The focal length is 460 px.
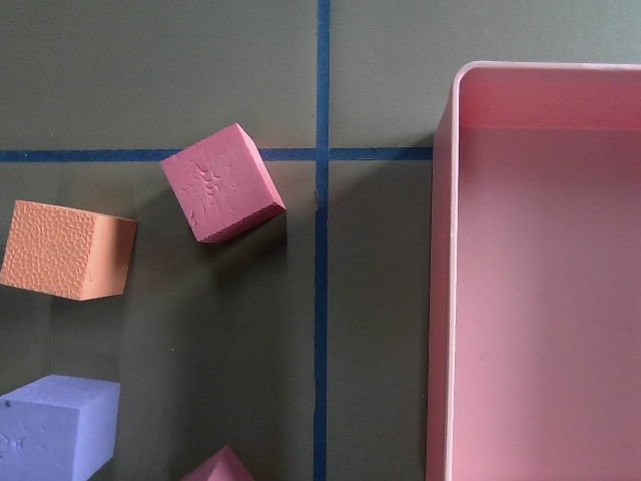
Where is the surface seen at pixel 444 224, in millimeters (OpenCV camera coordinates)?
(77, -9, 293)

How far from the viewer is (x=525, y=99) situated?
30.8 centimetres

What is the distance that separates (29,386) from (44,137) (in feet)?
0.65

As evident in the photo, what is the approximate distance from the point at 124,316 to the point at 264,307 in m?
0.11

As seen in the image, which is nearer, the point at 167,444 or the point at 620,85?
the point at 620,85

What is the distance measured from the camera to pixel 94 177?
0.38m

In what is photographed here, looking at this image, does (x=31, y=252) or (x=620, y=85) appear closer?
(x=620, y=85)

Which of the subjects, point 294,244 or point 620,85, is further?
point 294,244

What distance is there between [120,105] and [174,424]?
26.2 centimetres

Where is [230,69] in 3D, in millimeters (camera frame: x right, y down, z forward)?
(-73, -137, 375)

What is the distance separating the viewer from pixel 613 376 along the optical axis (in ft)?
1.15

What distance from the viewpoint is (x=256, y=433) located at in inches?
14.45

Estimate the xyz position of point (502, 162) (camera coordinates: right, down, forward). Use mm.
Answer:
(140, -59, 360)

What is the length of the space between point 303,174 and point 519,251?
17.8 cm

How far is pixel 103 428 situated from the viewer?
13.85 inches

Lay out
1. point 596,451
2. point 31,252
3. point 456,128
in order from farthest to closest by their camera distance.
point 596,451 → point 31,252 → point 456,128

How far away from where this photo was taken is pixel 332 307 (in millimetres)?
366

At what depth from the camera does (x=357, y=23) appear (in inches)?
14.58

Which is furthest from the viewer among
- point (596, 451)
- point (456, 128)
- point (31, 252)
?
point (596, 451)

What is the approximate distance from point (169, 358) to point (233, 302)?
69 millimetres

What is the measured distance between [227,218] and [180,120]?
0.12 meters

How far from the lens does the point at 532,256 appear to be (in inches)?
14.05

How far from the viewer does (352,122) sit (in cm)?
36.9
